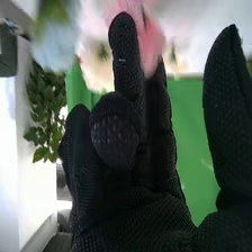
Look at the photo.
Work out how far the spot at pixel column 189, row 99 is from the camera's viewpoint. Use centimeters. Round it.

~112 centimeters

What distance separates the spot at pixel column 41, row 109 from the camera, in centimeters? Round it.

~245 centimeters

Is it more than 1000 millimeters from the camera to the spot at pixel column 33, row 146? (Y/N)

Y

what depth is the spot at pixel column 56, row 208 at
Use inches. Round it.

~129 inches

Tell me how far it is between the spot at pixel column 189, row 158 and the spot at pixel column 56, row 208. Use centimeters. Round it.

~338 centimeters

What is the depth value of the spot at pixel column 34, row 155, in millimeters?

~2492 millimeters

